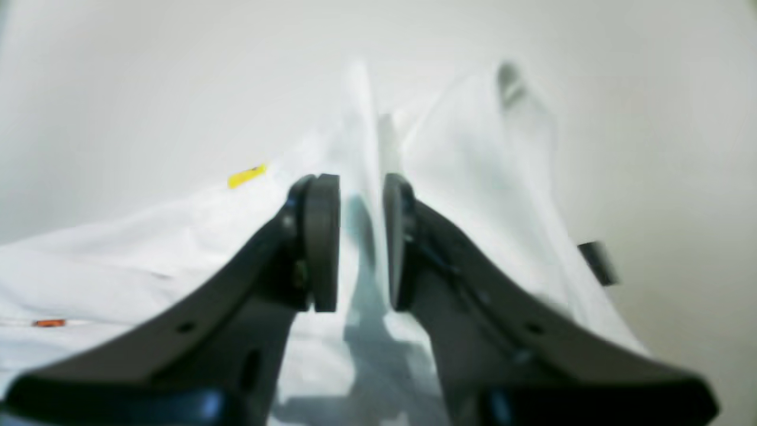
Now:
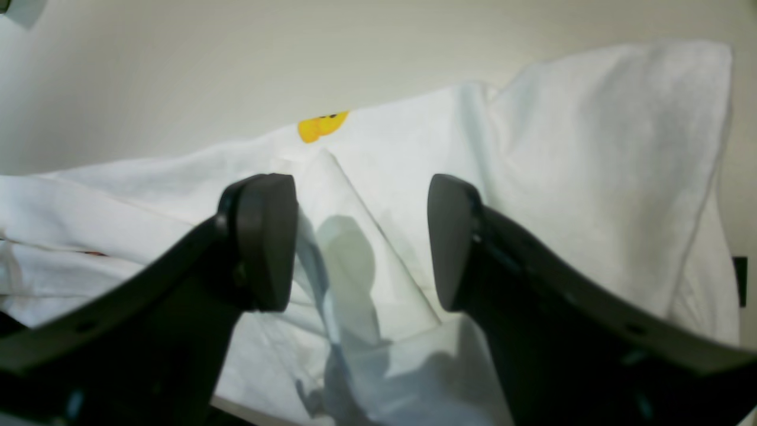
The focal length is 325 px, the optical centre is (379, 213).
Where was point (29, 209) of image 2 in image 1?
out of view
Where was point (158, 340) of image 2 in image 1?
on the gripper
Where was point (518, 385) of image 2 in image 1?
on the gripper
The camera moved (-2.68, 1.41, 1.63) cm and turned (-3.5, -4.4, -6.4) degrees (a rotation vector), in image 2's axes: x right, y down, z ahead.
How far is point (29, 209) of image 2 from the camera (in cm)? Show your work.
Same point in image 1: out of view, so can't triangulate
Depth by eye ≈ 30.2 cm
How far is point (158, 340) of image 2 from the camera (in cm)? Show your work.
Same point in image 1: it moves with the camera, so can't triangulate
Depth by eye ≈ 6.1 cm
